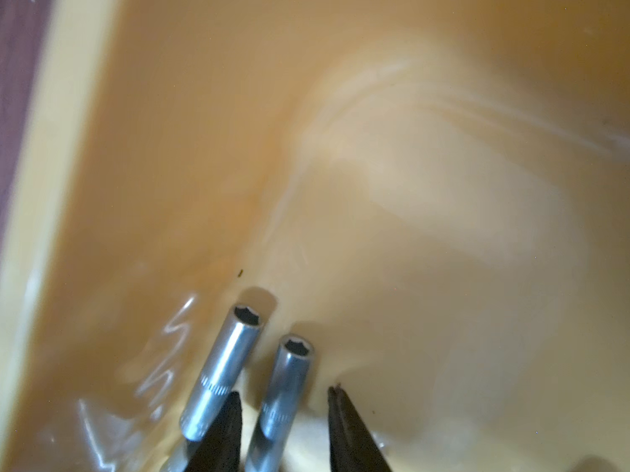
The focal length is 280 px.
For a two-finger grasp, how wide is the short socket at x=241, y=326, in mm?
approx. 12 mm
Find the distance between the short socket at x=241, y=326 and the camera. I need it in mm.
approx. 88 mm
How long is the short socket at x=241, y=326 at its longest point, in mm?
approx. 49 mm
